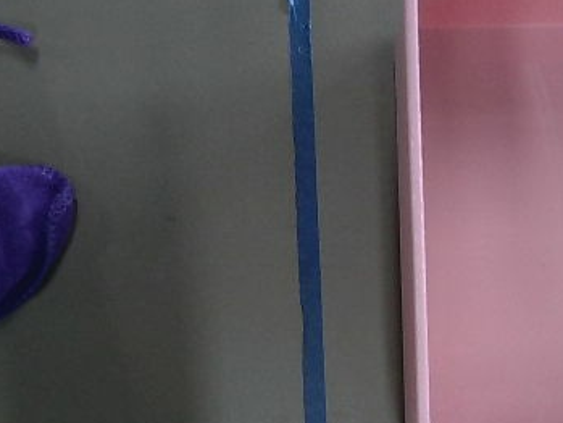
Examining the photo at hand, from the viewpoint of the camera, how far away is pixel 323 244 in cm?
34.1

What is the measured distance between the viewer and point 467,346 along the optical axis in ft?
1.104

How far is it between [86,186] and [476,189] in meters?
0.177

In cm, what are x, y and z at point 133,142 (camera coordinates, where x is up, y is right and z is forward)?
(3.1, -6.7, 34.3)

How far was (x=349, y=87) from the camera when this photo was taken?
33.8 cm

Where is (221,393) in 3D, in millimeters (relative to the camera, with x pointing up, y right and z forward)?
(-83, -27, 345)

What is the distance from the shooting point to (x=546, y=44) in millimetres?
331

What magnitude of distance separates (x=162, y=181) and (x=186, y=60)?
0.184 ft

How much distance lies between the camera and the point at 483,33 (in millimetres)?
332

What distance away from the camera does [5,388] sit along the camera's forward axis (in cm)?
34.9

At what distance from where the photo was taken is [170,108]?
0.341 metres

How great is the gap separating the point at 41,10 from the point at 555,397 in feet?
0.959

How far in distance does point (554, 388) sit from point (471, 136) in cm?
12.1

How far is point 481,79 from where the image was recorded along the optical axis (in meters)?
0.333
